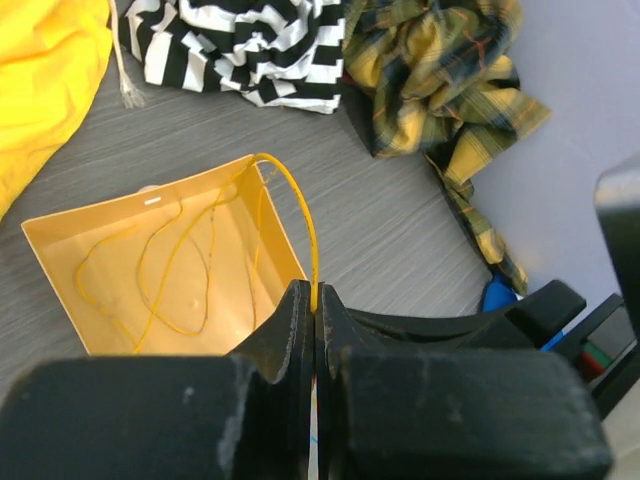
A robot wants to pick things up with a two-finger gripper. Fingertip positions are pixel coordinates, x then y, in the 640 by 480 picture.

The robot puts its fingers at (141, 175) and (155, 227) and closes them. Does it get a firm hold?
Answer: Yes

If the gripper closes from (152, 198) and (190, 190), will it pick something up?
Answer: No

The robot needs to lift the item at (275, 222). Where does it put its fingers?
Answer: [[153, 184], [163, 213]]

